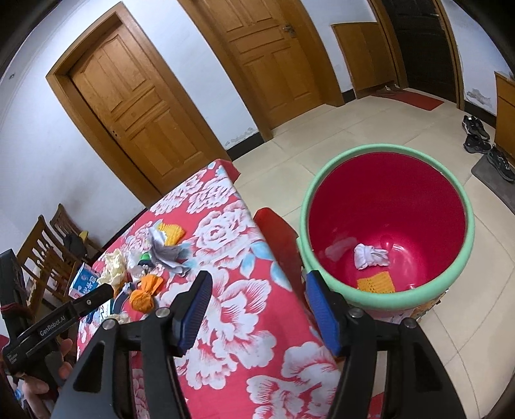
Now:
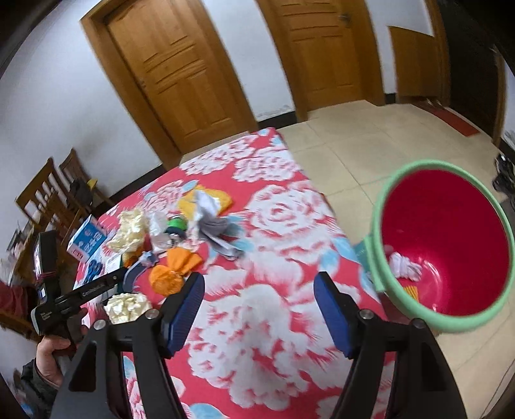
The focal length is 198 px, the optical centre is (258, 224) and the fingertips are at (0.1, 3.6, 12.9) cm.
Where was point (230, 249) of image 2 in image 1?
[177, 268]
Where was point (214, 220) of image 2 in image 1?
[165, 248]
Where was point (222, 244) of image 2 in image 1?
[172, 266]
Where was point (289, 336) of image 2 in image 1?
[221, 327]
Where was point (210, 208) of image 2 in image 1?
[160, 239]
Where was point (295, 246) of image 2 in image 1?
[225, 256]
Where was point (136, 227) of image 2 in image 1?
[117, 264]
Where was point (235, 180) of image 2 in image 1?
[188, 213]
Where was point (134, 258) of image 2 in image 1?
[119, 289]
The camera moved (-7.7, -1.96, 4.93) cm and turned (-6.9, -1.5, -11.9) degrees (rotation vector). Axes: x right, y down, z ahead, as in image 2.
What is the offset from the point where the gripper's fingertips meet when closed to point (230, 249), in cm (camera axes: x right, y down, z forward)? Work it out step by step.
In image 1: (177, 268)
Lens distortion: too large to triangulate
Depth ≈ 20.1 cm
Right of the camera = (x - centre x) × depth / focal length = (230 - 258) × 20.1 / 198 = -2.8 cm
Down from the camera = (y - centre y) × depth / focal length = (249 - 224) × 20.1 / 198 = 2.5 cm
Offset = (right, down, depth) - fingertips = (-2.8, 2.5, 20.1) - (0.1, 3.6, 12.9) = (-2.9, -1.1, 7.2) cm
Would closing now pinch that exact spot? no
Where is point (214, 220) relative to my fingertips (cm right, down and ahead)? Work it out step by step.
In image 1: (165, 248)
Lens distortion: too large to triangulate
Depth ≈ 20.7 cm
Right of the camera = (x - centre x) × depth / focal length = (214 - 258) × 20.7 / 198 = -4.6 cm
Down from the camera = (y - centre y) × depth / focal length = (220 - 224) × 20.7 / 198 = -0.4 cm
Offset = (right, down, depth) - fingertips = (-4.6, -0.4, 20.7) - (0.1, 3.6, 12.9) = (-4.7, -4.0, 7.8) cm
Would closing now pinch that exact spot? no
